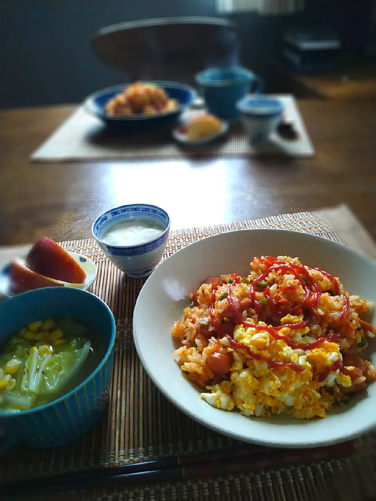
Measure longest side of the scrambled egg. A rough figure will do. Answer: 13 cm
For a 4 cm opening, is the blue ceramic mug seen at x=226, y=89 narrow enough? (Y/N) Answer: N
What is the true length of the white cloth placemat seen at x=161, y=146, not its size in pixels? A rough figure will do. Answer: 45 cm
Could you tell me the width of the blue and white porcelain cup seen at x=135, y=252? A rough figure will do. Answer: 8 cm
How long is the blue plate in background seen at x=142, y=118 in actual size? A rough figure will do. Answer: 19 cm
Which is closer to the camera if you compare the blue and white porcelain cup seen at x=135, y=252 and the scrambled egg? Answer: the scrambled egg
